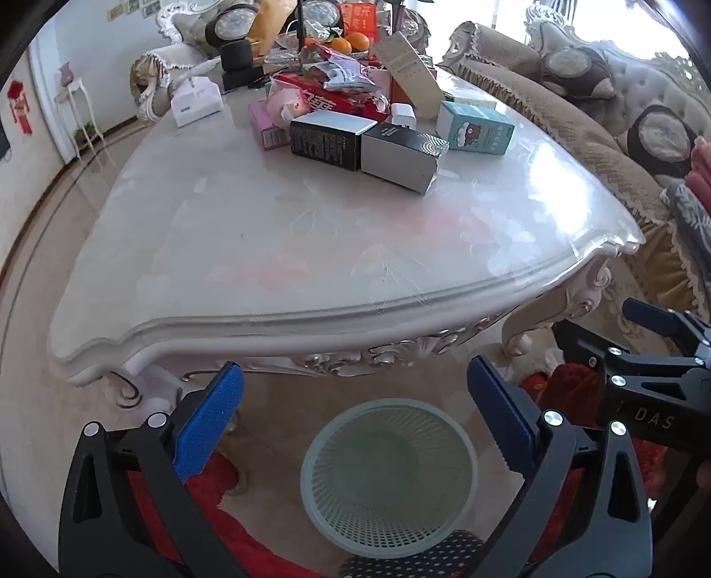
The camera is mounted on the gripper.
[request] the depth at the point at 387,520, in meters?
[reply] Approximately 0.351m.
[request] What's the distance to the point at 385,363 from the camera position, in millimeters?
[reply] Looks like 304mm.
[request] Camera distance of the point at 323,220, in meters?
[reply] Somewhere near 0.200m.
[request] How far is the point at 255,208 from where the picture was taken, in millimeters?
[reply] Maybe 208mm.
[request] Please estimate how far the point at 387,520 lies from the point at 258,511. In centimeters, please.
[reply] approx 29.2cm
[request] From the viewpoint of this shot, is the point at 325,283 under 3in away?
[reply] No
